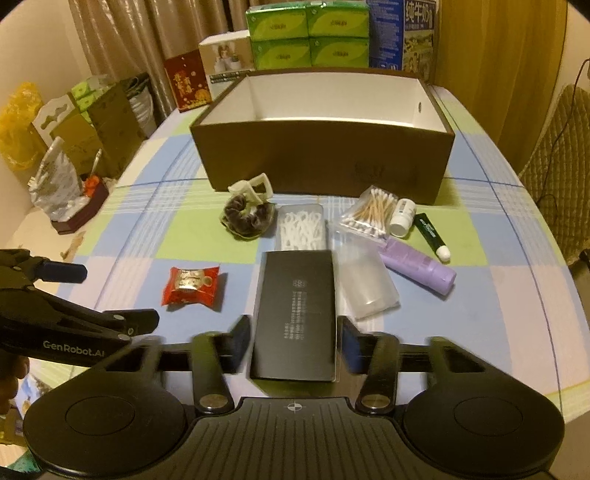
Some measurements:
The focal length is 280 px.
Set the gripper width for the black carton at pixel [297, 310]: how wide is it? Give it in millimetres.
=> 37 mm.
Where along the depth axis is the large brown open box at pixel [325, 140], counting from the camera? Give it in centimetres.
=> 31.1 cm.
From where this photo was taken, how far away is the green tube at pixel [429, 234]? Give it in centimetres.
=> 30.8 cm.
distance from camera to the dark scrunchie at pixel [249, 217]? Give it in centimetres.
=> 33.6 cm.
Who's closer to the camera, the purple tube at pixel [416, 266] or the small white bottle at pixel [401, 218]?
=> The purple tube.
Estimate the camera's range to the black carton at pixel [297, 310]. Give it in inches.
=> 4.9 in.
